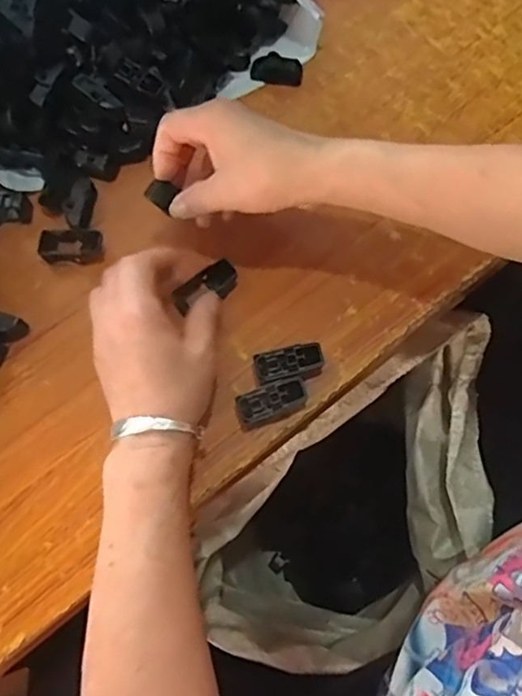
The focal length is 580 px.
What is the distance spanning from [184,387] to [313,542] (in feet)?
1.717

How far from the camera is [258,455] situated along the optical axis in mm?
422

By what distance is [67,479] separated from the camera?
0.423m

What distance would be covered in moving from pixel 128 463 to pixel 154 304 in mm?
102

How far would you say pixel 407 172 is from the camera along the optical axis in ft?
1.176

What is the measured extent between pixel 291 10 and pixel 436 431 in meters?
0.430

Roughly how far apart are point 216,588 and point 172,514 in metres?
0.254

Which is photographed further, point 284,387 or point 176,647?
point 284,387

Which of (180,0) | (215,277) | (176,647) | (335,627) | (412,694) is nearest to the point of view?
(176,647)

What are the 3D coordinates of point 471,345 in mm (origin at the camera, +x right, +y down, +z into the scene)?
(205, -2, 557)

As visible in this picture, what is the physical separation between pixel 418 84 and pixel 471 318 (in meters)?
0.220

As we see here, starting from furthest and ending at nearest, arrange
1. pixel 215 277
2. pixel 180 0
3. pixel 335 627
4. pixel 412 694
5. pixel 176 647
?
pixel 335 627
pixel 180 0
pixel 215 277
pixel 412 694
pixel 176 647

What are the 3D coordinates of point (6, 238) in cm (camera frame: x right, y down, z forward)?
(-21.0, -9.0, 49.6)

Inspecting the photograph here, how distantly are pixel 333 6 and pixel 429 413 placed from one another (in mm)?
408

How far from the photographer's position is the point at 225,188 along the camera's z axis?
402 mm

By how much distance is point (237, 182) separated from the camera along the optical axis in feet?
1.299

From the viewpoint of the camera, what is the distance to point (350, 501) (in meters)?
0.860

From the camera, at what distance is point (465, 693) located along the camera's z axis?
0.271m

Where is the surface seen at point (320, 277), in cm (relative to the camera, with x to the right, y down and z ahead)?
(4.8, -5.5, 46.3)

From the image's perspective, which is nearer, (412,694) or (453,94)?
(412,694)

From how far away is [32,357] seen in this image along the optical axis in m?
0.459

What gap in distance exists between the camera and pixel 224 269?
1.506 ft

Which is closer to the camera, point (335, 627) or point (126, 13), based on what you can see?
point (126, 13)
